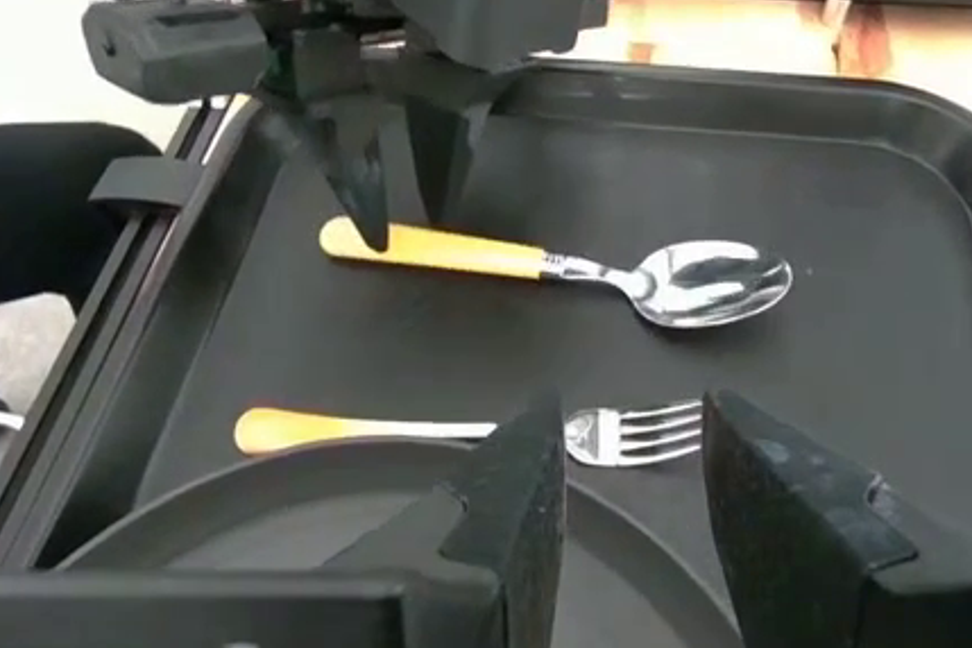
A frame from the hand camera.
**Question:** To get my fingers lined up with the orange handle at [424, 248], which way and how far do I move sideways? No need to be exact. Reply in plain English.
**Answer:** The TCP must translate sideways to align with the orange handle at [424, 248], by 3 inches left.

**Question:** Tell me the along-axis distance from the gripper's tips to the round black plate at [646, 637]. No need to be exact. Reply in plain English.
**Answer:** Projected onto the approach axis, the distance from the fingertips to the round black plate comes to 3 inches.

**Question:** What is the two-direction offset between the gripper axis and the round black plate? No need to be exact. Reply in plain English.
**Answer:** The lateral and vertical move bringing the gripper in line with the round black plate is 0 inches right and 5 inches down.

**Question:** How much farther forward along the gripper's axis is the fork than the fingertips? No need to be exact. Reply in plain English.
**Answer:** For the fingertips to be even with the fork, the arm must advance 5 inches.

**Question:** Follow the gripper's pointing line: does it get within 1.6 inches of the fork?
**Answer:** no

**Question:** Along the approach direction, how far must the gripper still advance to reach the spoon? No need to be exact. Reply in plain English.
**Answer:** To be level with the spoon, the gripper must still advance 7 inches.

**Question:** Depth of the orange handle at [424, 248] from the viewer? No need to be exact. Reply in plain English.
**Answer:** From the lens, the orange handle at [424, 248] is about 12 inches away.

